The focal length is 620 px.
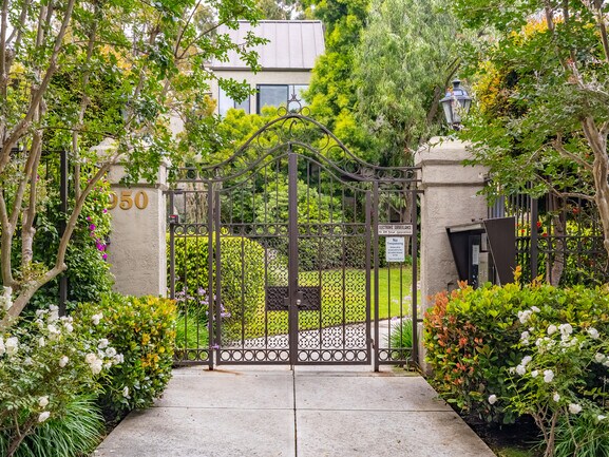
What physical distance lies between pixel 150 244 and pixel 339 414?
322cm

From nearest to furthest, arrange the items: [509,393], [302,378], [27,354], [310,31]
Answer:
[27,354]
[509,393]
[302,378]
[310,31]

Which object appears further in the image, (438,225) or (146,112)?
(438,225)

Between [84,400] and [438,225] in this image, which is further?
[438,225]

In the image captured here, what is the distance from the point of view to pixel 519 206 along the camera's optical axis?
7.79 meters

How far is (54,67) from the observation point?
4.50 metres

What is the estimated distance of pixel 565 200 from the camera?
21.8ft

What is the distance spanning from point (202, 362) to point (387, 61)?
13.0 meters

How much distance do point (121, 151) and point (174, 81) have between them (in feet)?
4.20

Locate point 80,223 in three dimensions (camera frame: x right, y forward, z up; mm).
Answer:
(-2361, 6533, 56)

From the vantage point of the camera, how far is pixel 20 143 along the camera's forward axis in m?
6.83

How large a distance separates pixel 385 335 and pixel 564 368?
20.2ft

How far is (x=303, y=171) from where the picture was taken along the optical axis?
1833 centimetres

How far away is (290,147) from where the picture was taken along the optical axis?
25.7 ft

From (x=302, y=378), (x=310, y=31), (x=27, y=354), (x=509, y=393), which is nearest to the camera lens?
(x=27, y=354)

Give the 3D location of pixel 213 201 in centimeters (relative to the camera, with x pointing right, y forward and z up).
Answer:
(-126, 865, 38)

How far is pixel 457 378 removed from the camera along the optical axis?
18.8 ft

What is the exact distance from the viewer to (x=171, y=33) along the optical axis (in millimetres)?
4796

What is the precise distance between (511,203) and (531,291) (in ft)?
4.93

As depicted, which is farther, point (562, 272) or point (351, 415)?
point (562, 272)

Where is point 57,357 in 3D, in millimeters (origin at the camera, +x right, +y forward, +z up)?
(-1720, 4308, -896)

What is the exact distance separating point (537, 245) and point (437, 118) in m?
12.9

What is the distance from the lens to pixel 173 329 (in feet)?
21.1
